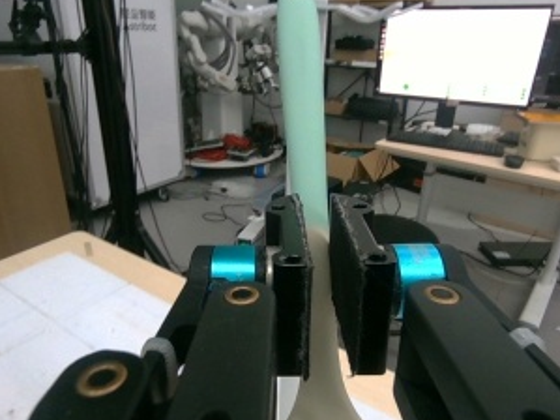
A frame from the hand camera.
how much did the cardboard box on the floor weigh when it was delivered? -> i can't tell the box's delivery weight from a photo.
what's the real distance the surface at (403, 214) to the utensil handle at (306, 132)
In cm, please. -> around 259 centimeters
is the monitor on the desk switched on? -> yes, it's on
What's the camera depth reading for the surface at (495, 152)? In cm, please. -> around 150 centimeters
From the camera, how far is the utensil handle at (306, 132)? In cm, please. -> around 10 centimeters
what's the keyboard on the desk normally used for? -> typing on a computer
